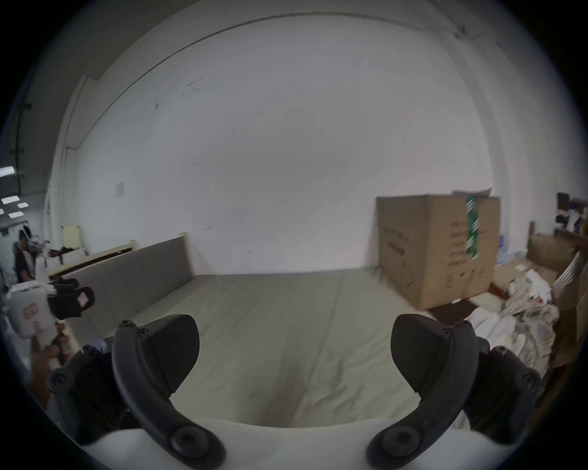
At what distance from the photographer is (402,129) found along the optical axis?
0.963 meters

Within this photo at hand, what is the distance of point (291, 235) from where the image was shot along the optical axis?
1.206 m

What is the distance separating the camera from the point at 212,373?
0.395 m

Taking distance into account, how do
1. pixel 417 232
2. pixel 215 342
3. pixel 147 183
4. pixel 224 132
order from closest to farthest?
pixel 215 342
pixel 417 232
pixel 224 132
pixel 147 183

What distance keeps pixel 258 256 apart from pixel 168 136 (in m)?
1.415

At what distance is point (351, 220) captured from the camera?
1.142 m

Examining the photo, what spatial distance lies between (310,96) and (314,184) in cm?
69.4

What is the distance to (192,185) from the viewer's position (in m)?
1.229

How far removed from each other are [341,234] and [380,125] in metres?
0.857

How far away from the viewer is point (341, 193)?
1.119m

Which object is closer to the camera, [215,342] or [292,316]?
[215,342]

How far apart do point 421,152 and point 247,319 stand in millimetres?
1550

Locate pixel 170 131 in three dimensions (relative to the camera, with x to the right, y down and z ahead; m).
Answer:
(-1.161, -0.971, 1.167)

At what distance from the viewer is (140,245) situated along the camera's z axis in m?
1.422

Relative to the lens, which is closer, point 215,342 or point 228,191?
point 215,342

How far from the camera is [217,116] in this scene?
1106mm

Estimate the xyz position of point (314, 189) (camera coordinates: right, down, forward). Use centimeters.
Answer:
(13.9, -30.4, 113.6)

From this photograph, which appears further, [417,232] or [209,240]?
[209,240]

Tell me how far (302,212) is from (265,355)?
0.894 meters

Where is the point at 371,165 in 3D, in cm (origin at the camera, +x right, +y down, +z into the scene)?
(53.2, -47.6, 105.6)

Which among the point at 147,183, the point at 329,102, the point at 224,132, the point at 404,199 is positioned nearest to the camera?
the point at 404,199

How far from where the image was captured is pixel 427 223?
527 millimetres

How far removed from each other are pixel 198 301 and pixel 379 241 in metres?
1.231
